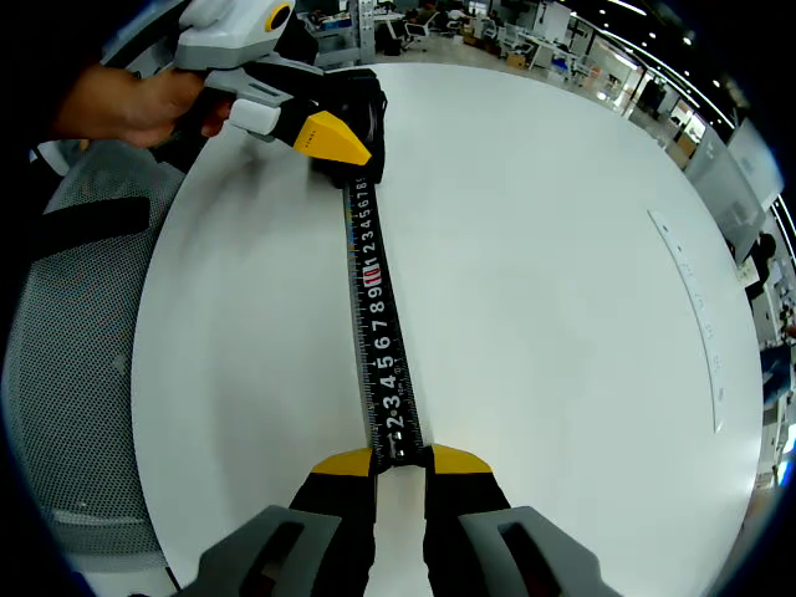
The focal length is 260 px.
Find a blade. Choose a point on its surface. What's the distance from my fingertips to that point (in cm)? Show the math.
Where the fingertips would meet: at (409, 437), depth ~ 12.5 cm
Blade: at (372, 323), depth ~ 12.9 cm
Forward = object depth - fingertip depth = 12.9 - 12.5 = 0.4 cm
Right of the fingertips ~ -1.8 cm
Down from the fingertips ~ -5.9 cm
Total distance = sqrt(forward**2 + right**2 + down**2) = sqrt(0.4**2 + (-1.8)**2 + (-5.9)**2) = 6.2 cm
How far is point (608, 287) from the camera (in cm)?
15.7
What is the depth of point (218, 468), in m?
0.11
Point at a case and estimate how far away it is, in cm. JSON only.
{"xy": [353, 113], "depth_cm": 14.1}
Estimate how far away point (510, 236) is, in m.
0.17
